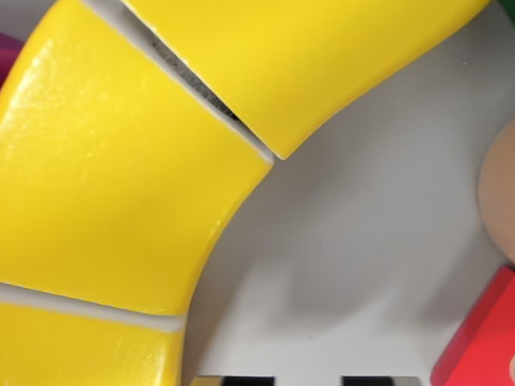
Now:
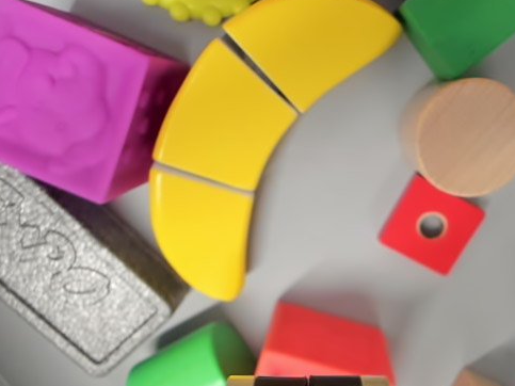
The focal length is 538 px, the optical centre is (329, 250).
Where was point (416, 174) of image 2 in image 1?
[510, 267]
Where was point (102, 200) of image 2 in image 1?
out of view
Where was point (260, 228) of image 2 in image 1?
[213, 362]
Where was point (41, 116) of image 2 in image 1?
out of view
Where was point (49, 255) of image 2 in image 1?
out of view
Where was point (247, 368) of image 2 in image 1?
out of view
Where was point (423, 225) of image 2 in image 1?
out of view
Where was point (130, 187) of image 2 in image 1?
out of view
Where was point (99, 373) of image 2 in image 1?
out of view
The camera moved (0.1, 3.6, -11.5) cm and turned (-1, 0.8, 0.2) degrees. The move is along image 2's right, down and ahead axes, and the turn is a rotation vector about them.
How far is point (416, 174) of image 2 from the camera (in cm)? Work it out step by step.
Same point in image 1: (510, 267)
Lens distortion: small
With the camera's turn undone = (510, 267) rotated by (1, -0.8, -0.2) degrees = (502, 257)
Disparity in x = 502 - 416 = 86 px
Pixels from centre = 502 - 329 = 173 px
Depth = (focal length · move right - pixels from centre · move ahead) / disparity = (538 · 0.1 - 173 · (-11.5)) / 86 = (53.8 - (-1989.5)) / 86 = 2043.3 / 86 = 23.8 cm
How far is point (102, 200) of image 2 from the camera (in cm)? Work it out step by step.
Same point in image 1: out of view, so can't triangulate
Depth by eye ≈ 19.4 cm
